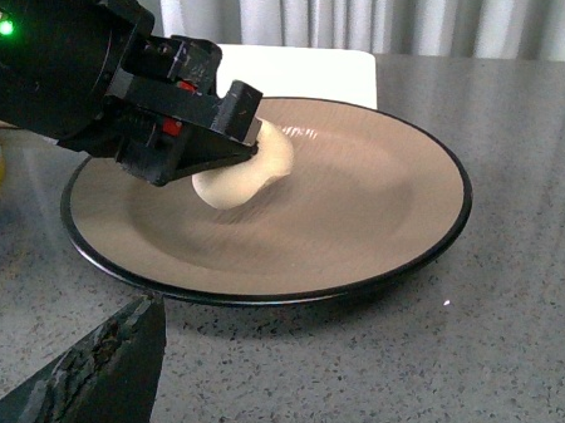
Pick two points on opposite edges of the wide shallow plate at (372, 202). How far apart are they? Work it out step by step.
Actual size ~ 21.0 cm
Edges: (61, 209), (469, 193)
Size in the image = sqrt((469 - 61)**2 + (209 - 193)**2) = 408 px
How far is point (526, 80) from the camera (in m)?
0.623
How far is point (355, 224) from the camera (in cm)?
31.1
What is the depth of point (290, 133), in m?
0.366
